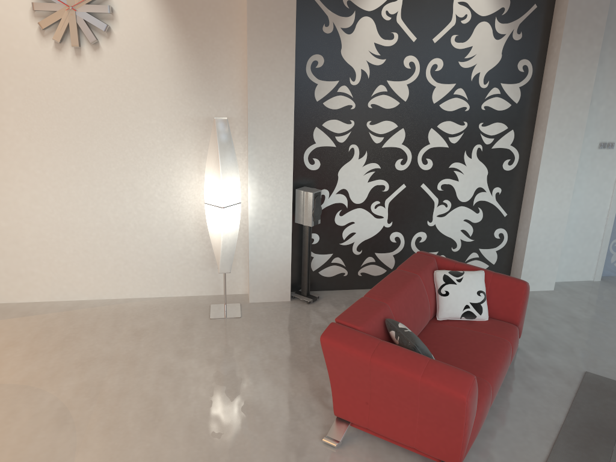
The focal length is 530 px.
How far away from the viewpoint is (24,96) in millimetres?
4458

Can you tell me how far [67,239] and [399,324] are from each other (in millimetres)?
3217

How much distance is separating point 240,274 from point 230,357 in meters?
1.18

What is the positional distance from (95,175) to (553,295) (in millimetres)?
4634

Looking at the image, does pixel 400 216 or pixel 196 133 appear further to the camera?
pixel 400 216

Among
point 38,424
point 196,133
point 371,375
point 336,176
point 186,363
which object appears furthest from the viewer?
point 336,176

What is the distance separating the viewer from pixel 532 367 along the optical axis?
423 centimetres

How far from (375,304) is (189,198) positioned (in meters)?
2.22

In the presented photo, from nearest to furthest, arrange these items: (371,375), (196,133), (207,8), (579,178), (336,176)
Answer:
(371,375)
(207,8)
(196,133)
(336,176)
(579,178)

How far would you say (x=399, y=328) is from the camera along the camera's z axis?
10.9 ft

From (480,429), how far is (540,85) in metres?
3.40

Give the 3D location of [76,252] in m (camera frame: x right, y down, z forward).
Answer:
(-2.15, 0.20, 4.95)

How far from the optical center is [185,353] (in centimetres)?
428

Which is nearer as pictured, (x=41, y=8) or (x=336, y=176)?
(x=41, y=8)

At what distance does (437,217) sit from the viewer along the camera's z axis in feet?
17.7

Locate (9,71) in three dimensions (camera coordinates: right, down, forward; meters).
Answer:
(-2.45, -1.31, 4.38)

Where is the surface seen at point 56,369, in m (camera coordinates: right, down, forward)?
(-1.90, 1.04, 4.03)

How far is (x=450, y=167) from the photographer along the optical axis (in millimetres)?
5225

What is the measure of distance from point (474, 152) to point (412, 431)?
3027 millimetres

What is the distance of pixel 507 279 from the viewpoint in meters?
4.17

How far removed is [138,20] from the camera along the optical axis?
440 cm

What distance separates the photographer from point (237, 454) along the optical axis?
10.6 ft

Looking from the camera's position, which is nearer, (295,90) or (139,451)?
(139,451)
